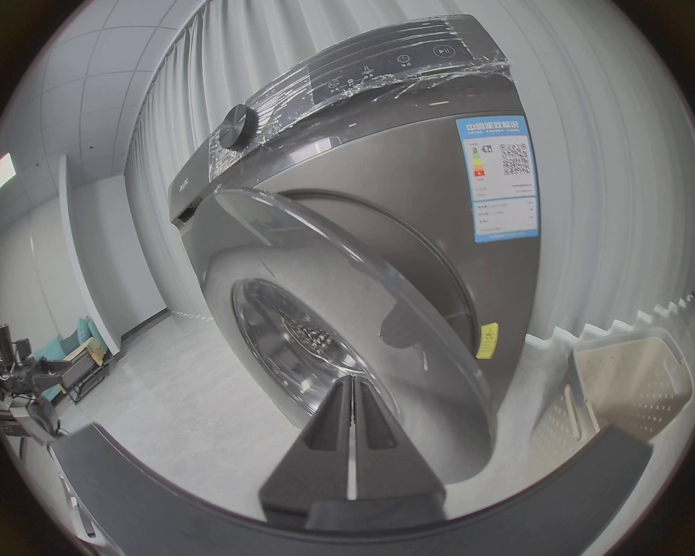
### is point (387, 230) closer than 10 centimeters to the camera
no

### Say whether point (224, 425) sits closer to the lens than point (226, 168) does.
no

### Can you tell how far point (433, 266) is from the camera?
That's 18.3 centimeters.

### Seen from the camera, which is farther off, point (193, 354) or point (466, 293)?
That would be point (193, 354).

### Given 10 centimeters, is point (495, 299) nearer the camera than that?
no

